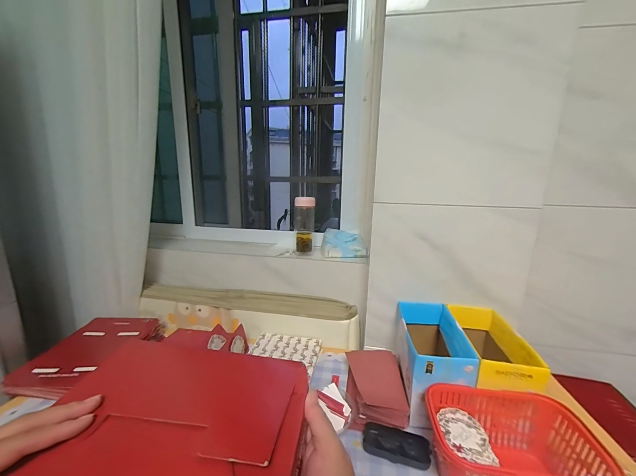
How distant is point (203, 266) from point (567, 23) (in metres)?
1.089

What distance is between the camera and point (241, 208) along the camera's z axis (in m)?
1.077

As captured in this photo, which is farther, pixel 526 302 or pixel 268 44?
pixel 268 44

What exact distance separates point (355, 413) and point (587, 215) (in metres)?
0.867

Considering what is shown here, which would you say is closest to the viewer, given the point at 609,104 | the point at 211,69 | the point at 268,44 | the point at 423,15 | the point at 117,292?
the point at 423,15

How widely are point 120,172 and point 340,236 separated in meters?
0.641

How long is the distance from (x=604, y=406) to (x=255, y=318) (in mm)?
913

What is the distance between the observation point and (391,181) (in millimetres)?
655

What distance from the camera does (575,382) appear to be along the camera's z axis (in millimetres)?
753

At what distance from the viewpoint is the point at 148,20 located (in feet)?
2.279

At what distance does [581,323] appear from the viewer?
0.817 metres

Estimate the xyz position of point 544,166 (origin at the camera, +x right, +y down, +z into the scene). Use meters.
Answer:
(0.494, -0.157, 0.598)

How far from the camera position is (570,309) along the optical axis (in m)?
0.836

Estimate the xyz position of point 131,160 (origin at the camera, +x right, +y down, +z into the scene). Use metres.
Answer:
(-0.499, -0.208, 0.733)

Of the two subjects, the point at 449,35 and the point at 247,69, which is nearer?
the point at 449,35

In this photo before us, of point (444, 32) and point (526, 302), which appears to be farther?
point (526, 302)

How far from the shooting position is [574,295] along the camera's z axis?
83.2 cm

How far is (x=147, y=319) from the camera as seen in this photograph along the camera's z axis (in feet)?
2.610

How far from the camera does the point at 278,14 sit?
1.116 meters

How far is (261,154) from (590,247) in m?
1.214

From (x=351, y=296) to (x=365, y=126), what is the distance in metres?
0.534

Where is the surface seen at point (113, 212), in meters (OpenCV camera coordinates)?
(-0.578, -0.071, 0.776)

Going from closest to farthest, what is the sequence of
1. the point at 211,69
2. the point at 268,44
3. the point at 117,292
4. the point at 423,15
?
the point at 423,15 → the point at 117,292 → the point at 268,44 → the point at 211,69
